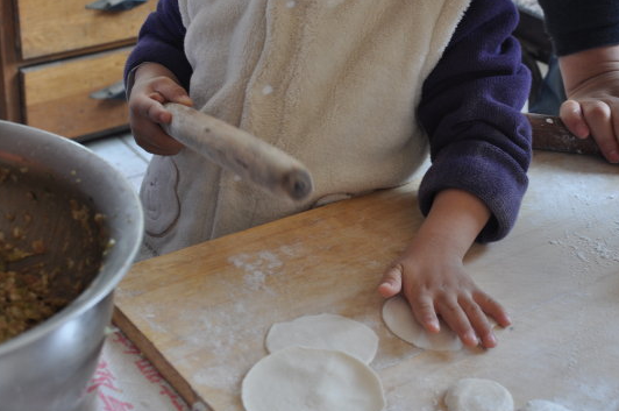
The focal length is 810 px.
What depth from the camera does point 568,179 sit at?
1.10 metres

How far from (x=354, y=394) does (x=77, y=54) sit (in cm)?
184

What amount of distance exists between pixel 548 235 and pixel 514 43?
0.83ft

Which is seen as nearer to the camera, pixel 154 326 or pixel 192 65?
pixel 154 326

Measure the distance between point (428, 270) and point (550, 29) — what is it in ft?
2.25

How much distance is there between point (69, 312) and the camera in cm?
49

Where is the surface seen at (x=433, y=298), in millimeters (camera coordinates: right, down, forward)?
(126, 94, 815)

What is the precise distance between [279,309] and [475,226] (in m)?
0.25

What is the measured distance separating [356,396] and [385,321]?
11cm

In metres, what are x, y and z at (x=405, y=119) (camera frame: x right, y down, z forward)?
(0.12, -0.11, 1.03)

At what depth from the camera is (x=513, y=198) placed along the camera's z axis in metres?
0.92

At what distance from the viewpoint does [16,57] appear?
216 centimetres

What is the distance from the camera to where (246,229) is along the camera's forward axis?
986mm

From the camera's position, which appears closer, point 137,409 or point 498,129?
point 137,409

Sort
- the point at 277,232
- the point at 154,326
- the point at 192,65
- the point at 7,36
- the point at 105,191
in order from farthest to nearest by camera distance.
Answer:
the point at 7,36 > the point at 192,65 > the point at 277,232 > the point at 154,326 > the point at 105,191

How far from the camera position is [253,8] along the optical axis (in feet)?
3.35

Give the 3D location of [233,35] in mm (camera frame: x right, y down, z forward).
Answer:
(-100, -223, 1059)

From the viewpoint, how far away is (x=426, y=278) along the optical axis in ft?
2.75

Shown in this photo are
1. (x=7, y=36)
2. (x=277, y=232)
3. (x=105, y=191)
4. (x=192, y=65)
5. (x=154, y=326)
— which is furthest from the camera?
(x=7, y=36)

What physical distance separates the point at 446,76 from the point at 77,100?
1580 mm

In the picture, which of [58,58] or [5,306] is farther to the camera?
[58,58]

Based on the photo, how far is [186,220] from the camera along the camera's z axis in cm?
112

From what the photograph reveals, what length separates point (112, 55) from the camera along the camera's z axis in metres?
2.33
